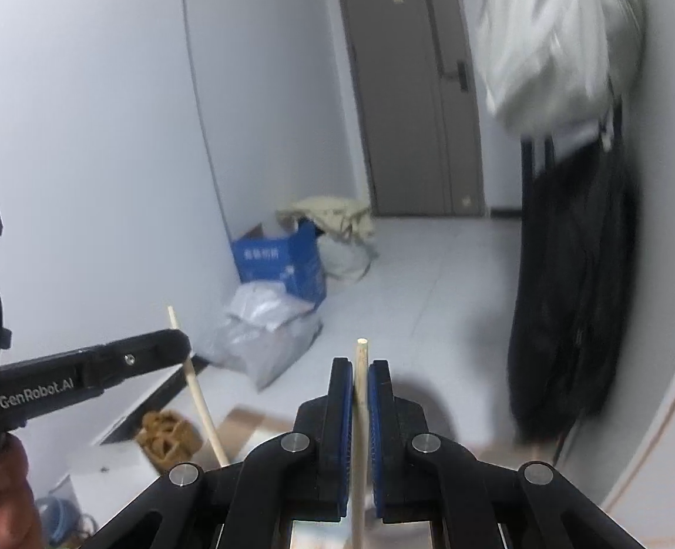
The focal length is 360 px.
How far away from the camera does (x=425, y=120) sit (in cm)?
214.6

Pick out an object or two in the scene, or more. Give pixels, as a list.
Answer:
- pale cream chopstick [360, 457]

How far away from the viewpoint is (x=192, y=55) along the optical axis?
1.11 m

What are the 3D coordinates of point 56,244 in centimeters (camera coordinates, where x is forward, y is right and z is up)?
(77.2, -77.8, 8.1)

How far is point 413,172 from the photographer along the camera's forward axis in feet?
7.71

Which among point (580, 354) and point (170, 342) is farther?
point (580, 354)

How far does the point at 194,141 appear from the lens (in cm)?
120.5

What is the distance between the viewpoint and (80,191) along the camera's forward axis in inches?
32.46

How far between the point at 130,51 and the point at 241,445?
1.19 m

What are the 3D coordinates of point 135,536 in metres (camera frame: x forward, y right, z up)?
(0.048, -0.040, -0.050)

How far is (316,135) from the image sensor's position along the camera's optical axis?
6.504ft

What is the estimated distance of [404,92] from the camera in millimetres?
2114

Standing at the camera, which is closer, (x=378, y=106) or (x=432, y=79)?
(x=432, y=79)

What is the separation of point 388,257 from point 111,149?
142.9 cm

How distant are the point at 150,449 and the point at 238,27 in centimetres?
166.1

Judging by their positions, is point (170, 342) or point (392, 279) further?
point (392, 279)

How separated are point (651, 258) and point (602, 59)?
0.712ft

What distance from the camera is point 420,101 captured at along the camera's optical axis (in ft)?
6.89
